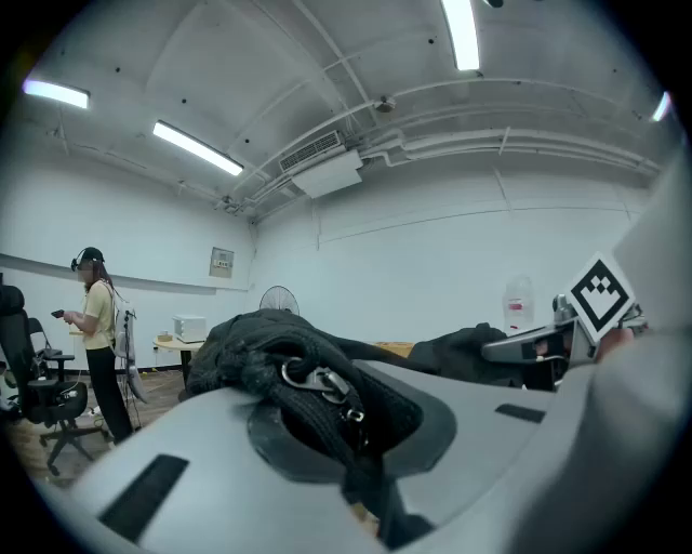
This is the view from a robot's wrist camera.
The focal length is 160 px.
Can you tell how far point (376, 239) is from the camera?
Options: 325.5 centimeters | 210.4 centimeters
210.4 centimeters

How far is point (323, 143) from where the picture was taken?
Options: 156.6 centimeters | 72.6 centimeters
156.6 centimeters

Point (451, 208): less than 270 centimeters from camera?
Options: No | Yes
Yes

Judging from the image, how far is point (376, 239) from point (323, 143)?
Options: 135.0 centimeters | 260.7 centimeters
135.0 centimeters

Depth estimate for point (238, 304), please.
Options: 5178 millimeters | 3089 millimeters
3089 millimeters

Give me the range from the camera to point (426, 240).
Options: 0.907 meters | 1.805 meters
1.805 meters

